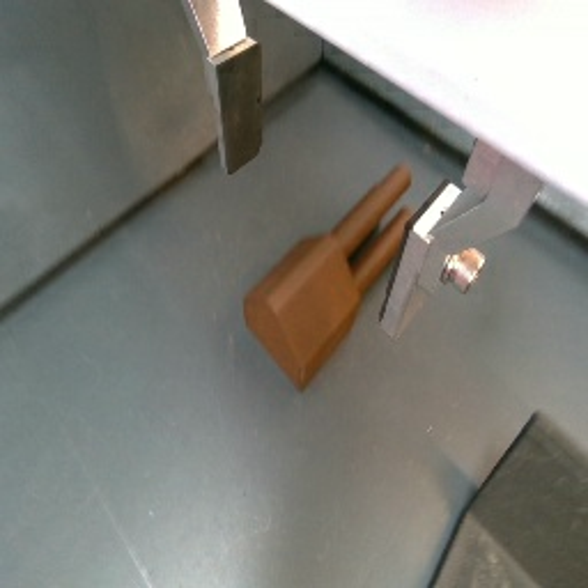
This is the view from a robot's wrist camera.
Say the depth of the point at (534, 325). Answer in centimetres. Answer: about 19.1 cm
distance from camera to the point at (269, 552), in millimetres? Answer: about 144 mm
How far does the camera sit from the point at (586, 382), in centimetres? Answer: about 17.8 cm
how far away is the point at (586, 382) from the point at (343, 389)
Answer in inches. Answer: about 4.8 in
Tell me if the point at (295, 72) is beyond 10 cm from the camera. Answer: yes
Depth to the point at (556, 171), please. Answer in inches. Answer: about 2.4 in
